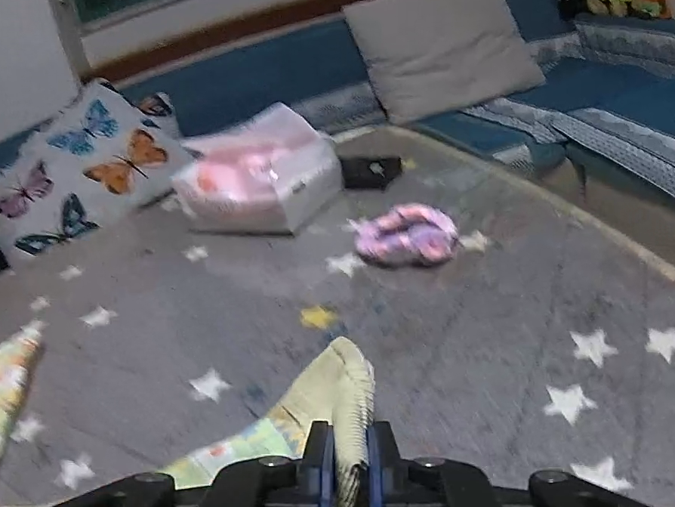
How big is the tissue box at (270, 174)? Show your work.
Real size ≈ 14.1 cm
Edges: (183, 209), (334, 149)
Apparent size = √((334 − 183)² + (209 − 149)²) = 162 px
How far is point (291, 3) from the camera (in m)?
2.063
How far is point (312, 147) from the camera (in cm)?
44.1
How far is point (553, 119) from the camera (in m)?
1.456
